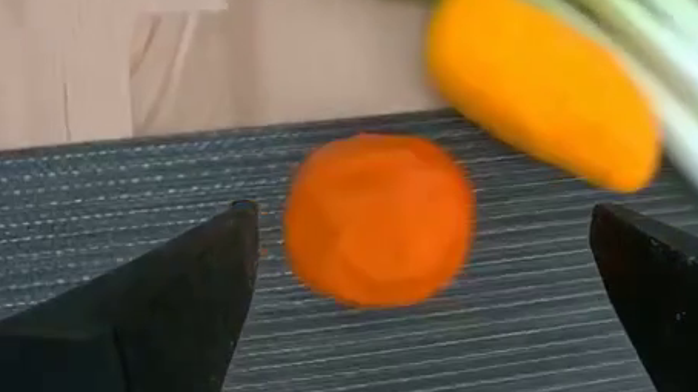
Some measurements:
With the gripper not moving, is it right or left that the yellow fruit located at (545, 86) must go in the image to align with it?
left

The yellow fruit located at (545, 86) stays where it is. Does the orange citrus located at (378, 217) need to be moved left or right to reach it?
right

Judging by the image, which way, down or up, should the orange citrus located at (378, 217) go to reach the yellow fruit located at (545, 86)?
up

